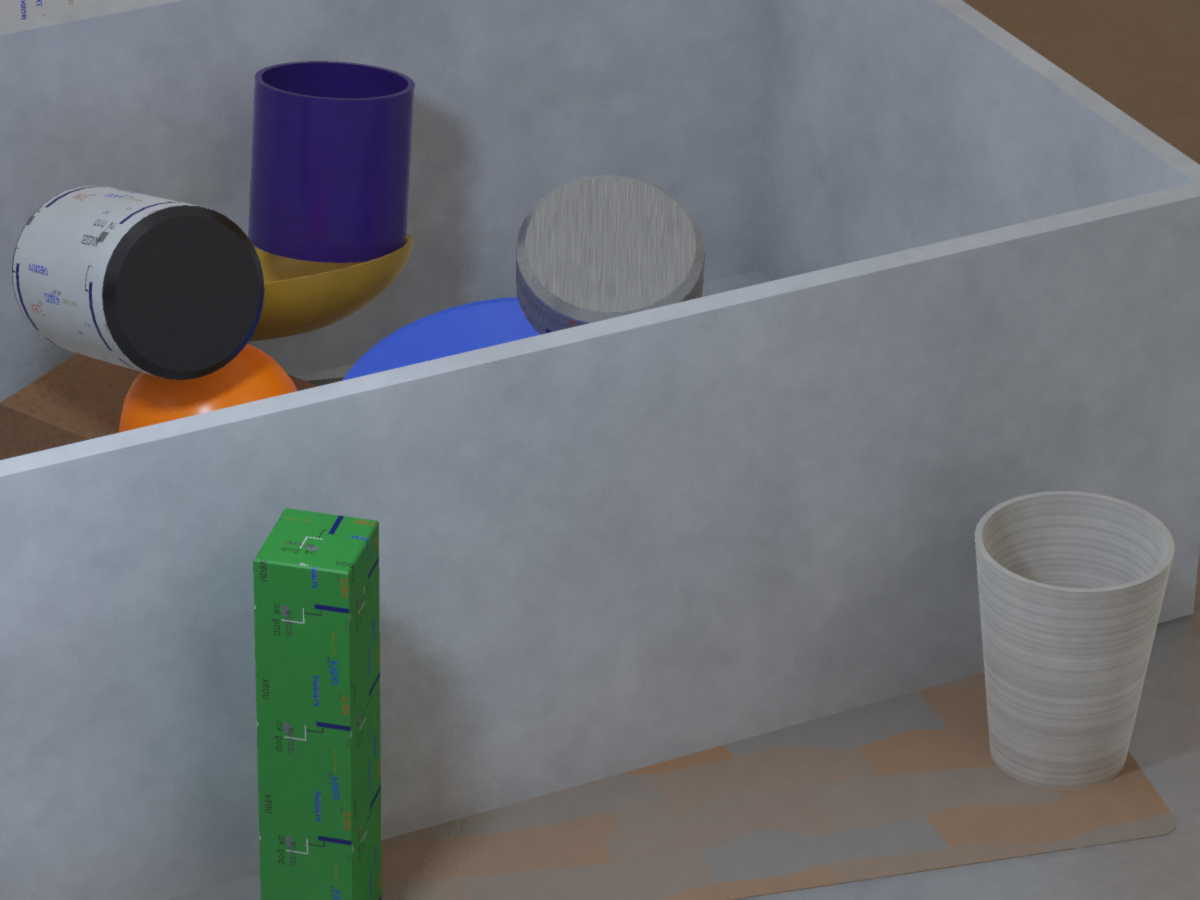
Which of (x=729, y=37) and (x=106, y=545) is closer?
(x=106, y=545)

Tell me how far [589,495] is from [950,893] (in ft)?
0.743

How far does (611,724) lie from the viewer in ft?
6.590

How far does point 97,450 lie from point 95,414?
28.2 centimetres

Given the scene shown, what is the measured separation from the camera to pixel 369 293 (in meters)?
2.156

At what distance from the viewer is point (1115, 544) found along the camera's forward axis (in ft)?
6.656

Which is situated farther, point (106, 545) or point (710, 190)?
point (710, 190)

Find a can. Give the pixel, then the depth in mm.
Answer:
(606,253), 2079 mm

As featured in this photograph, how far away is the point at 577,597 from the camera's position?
196.7cm

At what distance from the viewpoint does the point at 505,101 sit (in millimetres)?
2315

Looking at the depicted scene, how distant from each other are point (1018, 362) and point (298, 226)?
0.350 m

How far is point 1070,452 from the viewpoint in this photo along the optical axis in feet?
6.780

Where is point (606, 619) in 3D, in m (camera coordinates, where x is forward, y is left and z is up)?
(1.981, -0.003, -0.073)

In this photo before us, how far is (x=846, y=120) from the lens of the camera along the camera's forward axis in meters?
2.318

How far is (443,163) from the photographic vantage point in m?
2.314

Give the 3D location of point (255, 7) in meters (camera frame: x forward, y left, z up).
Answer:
(2.220, 0.165, 0.212)

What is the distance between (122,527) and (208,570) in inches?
1.85
